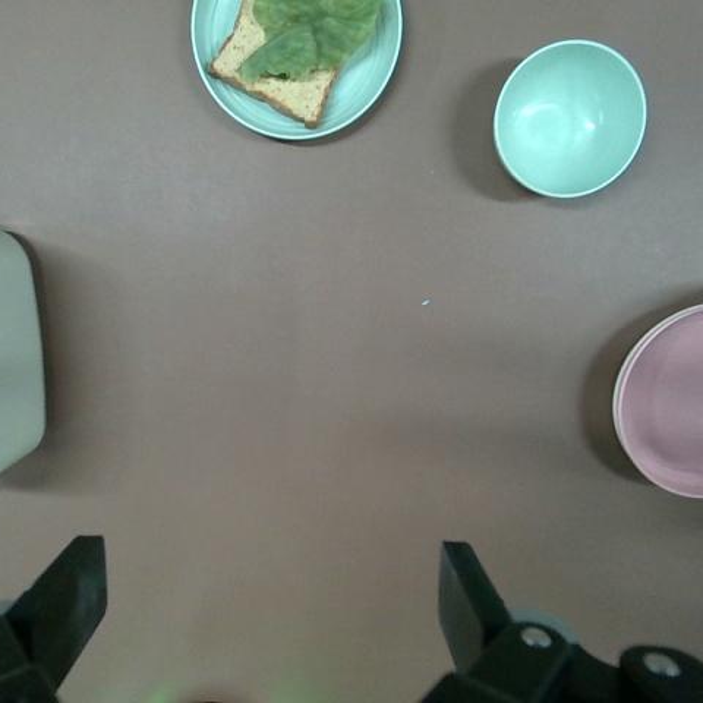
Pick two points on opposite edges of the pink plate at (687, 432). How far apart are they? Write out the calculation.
Physical size: about 19.6 cm
Edges: (690, 308), (694, 497)
Size in the image = sqrt((694 - 690)^2 + (497 - 308)^2) = 189 px
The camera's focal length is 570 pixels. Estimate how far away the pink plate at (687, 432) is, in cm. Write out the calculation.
Distance from the camera = focal length * physical size / size in the image = 570 * 19.6 / 189 = 59.1 cm
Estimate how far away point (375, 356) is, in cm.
60.7
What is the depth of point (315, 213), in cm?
58.4
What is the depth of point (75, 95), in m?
0.573
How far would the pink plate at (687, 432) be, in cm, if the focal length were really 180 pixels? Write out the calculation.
Distance from the camera = focal length * physical size / size in the image = 180 * 19.6 / 189 = 18.7 cm
